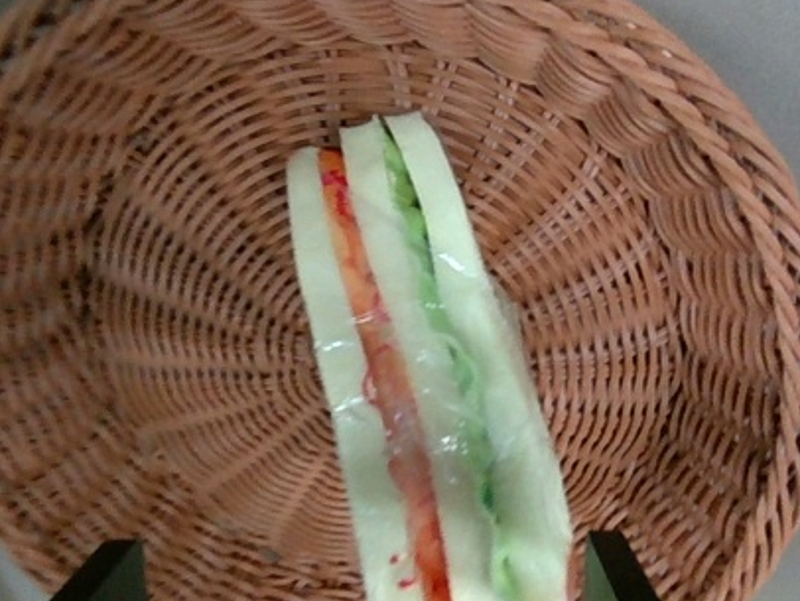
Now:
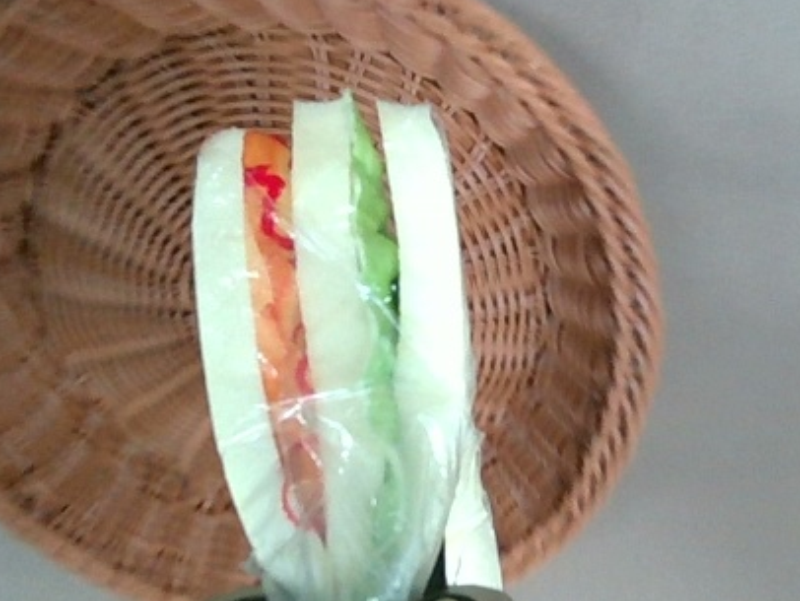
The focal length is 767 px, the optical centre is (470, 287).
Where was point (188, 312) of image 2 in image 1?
[266, 372]
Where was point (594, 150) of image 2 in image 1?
[748, 153]
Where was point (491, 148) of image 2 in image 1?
[606, 160]
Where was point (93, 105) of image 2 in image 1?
[146, 150]
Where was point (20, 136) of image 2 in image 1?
[69, 193]
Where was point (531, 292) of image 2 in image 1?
[661, 326]
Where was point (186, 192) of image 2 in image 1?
[255, 240]
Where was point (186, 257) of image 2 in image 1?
[260, 313]
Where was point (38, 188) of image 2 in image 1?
[94, 248]
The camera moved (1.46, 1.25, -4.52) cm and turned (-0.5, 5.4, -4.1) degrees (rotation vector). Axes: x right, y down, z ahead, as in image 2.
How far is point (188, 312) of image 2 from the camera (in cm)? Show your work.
Same point in image 1: (266, 372)
Lens distortion: small
With the camera's turn undone = (266, 372) rotated by (0.5, -5.4, 4.1) degrees = (181, 350)
Parallax in y = 350 - 312 = 38 px
Pixels from centre = 350 - 287 = 63 px
Depth = (focal length * move down - pixels from centre * move ahead) / parallax = (767 * 1.25 - 63 * (-4.52)) / 38 = (958.75 - (-284.76)) / 38 = 1243.51 / 38 = 32.7 cm
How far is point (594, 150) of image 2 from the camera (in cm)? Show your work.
Same point in image 1: (748, 153)
Lens distortion: small
With the camera's turn undone = (748, 153) rotated by (0.5, -5.4, 4.1) degrees = (678, 167)
Parallax in x = 678 - 594 = 84 px
Pixels from centre = 678 - 470 = 208 px
Depth = (focal length * move right - pixels from centre * move ahead) / parallax = (767 * 1.46 - 208 * (-4.52)) / 84 = (1119.82 - (-940.16)) / 84 = 2059.98 / 84 = 24.5 cm
